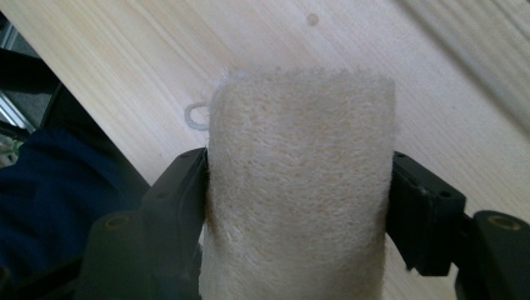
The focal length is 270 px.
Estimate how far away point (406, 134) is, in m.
0.14
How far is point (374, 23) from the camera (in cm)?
13.3
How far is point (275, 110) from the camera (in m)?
0.07
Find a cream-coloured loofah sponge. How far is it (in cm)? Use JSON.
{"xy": [303, 123], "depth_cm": 7.1}
